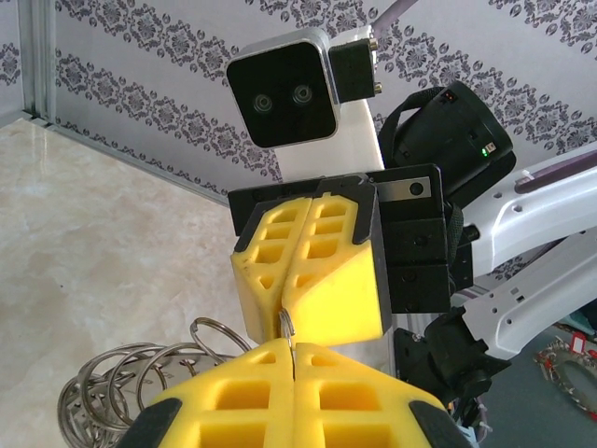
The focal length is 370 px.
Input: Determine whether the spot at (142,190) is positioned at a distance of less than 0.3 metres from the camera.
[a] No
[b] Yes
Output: a
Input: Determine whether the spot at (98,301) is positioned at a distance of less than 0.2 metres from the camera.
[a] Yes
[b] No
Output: b
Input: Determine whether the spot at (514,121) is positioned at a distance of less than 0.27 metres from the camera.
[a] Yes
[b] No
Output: b
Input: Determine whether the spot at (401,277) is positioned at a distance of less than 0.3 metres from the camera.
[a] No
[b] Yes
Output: b
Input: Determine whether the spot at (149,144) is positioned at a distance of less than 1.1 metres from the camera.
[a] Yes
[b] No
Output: a
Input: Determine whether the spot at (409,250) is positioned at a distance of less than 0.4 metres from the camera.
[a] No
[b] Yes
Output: b
